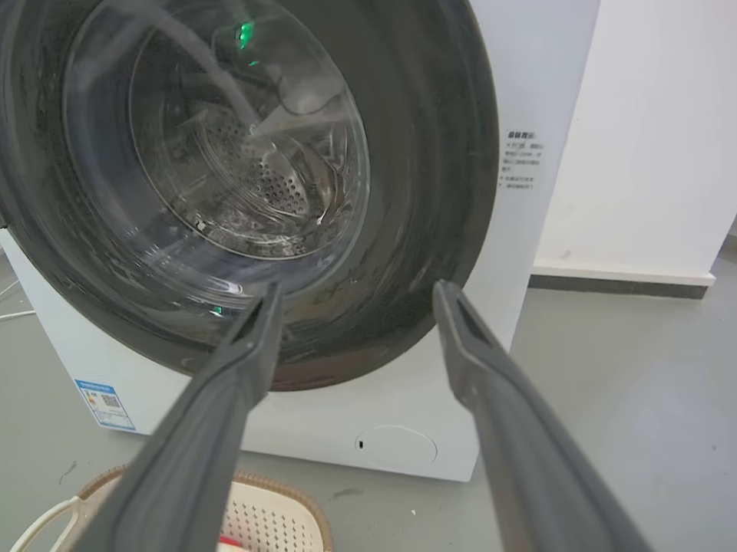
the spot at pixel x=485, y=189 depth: 0.27m.
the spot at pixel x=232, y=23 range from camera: 0.30m.
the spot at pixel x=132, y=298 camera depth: 0.42m.
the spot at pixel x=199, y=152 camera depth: 0.40m.
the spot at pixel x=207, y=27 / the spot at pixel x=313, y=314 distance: 0.27m.
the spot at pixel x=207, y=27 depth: 0.31m.
